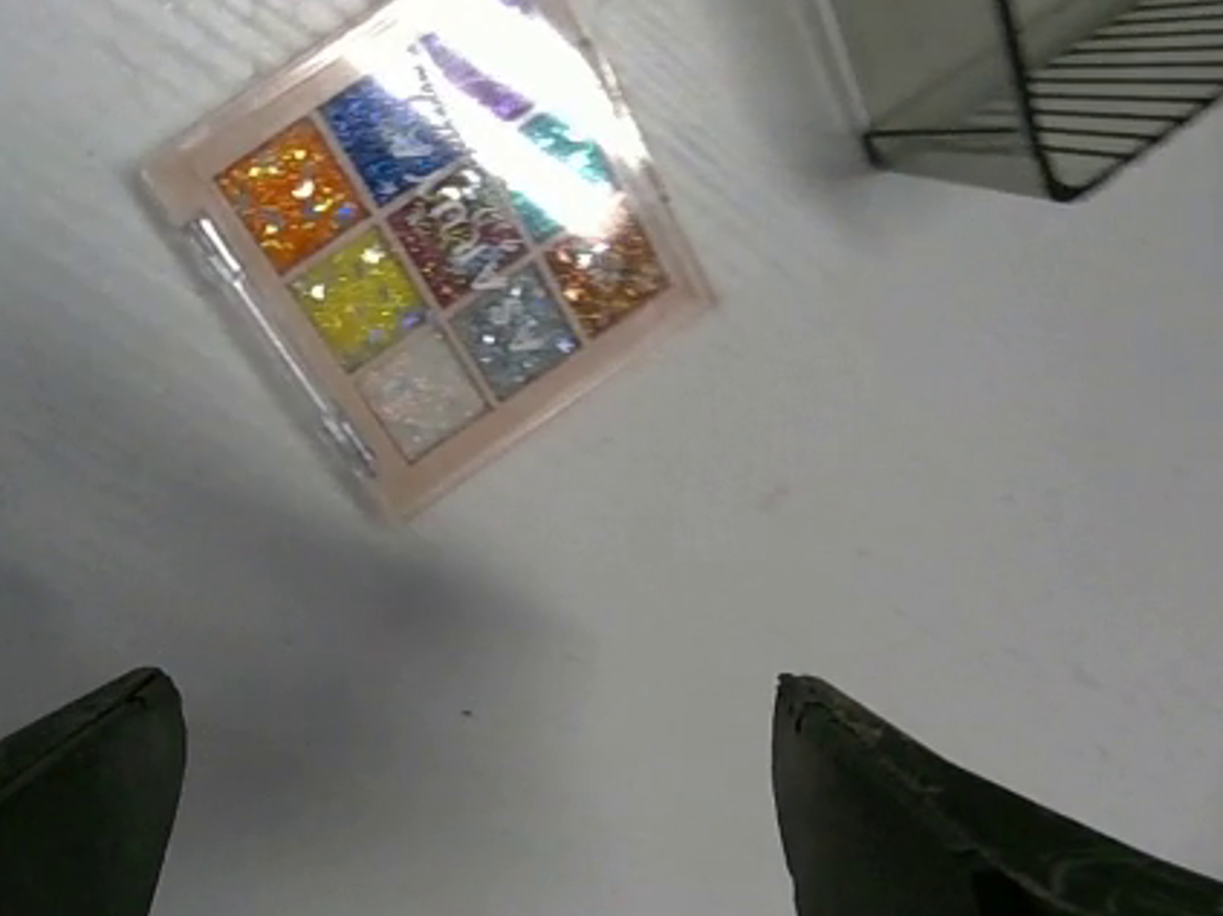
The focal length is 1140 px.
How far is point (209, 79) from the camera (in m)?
0.172
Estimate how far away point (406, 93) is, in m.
0.180
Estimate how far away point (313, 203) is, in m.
0.181
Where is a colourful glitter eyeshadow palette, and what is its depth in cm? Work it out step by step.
Position in the image: (429, 212)
Opposite edges: (328, 44), (567, 402)
Size in pixels = sqrt((567 - 328)^2 + (402 - 44)^2) = 430 px
Real size: about 7.1 cm
Distance from the camera = focal length * real size / size in pixels = 1140 * 7.1 / 430 = 18.8 cm
